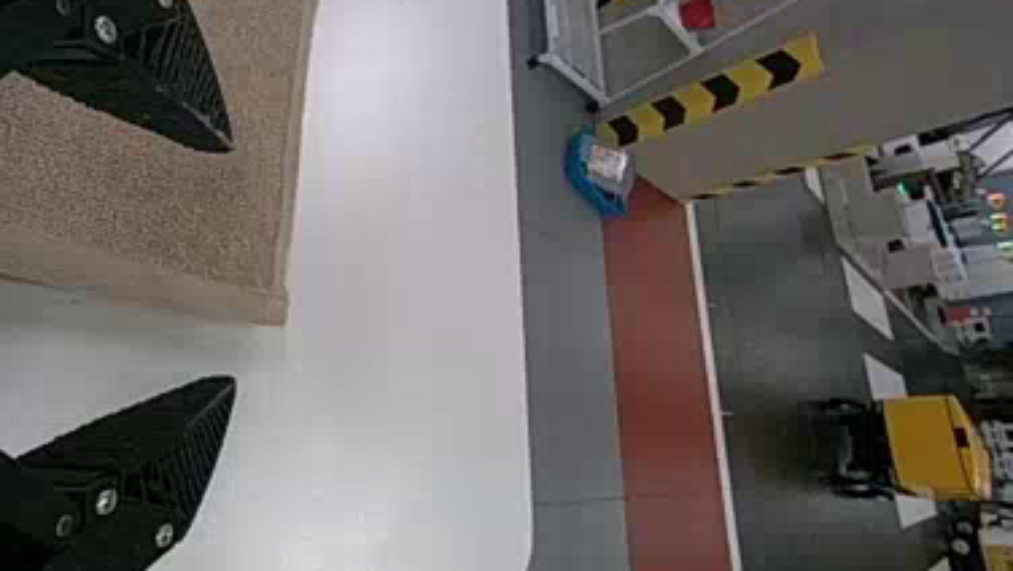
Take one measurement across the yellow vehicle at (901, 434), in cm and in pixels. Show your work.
Actual size: about 54.7 cm
Edges: (901, 399), (901, 491)
Apparent size = 491 - 399 = 92 px
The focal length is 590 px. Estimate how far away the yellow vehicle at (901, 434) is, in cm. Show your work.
Distance = focal length * actual size / apparent size = 590 * 54.7 / 92 = 350.8 cm
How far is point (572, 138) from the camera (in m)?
2.195
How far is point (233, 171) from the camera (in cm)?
26.6
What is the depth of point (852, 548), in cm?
378.7
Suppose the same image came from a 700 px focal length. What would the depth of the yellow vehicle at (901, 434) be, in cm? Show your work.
Distance = focal length * actual size / apparent size = 700 * 54.7 / 92 = 416.2 cm
